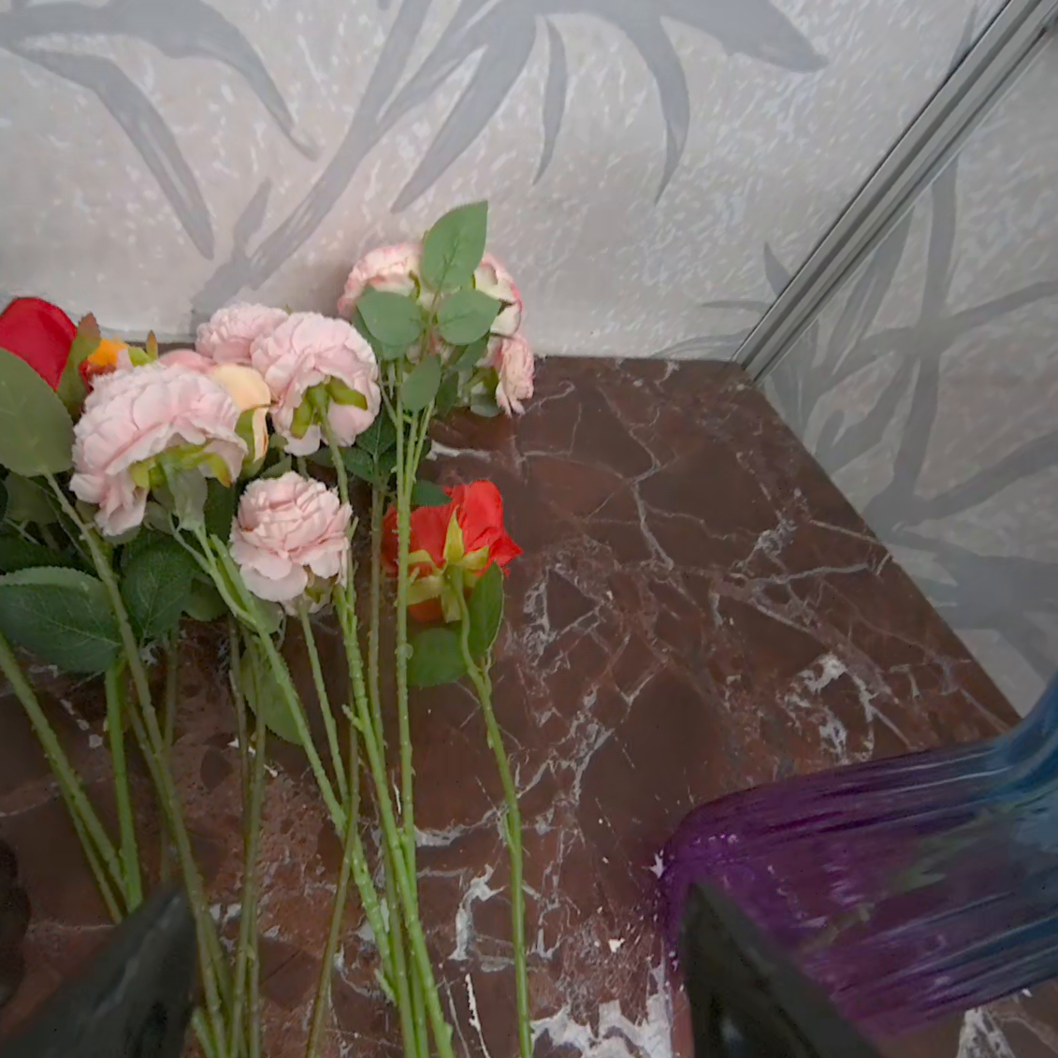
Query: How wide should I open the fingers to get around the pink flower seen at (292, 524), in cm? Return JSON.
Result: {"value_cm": 5.7}
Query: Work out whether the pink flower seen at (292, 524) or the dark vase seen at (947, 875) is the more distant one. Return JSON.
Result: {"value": "pink flower"}
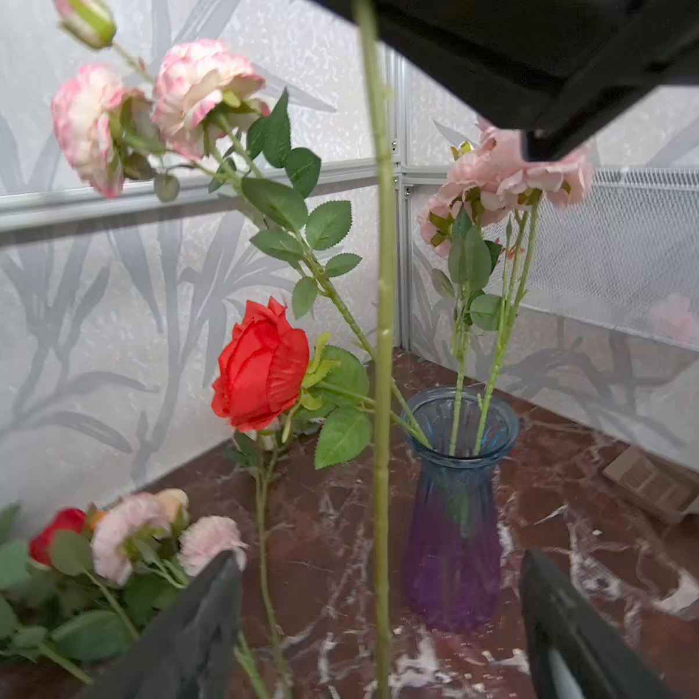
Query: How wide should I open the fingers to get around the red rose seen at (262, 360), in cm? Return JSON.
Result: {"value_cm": 5.1}
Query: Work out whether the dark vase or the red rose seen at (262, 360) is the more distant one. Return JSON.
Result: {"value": "dark vase"}
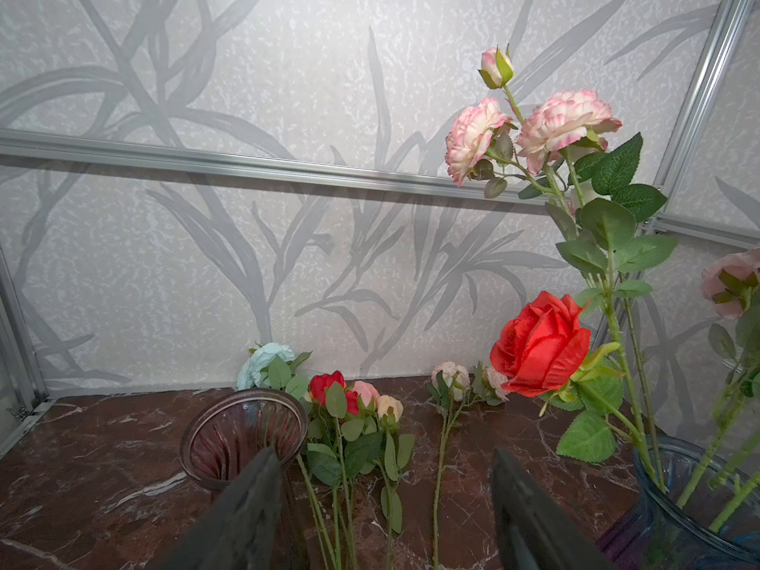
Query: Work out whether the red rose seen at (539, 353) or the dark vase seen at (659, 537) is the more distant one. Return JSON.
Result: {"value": "dark vase"}
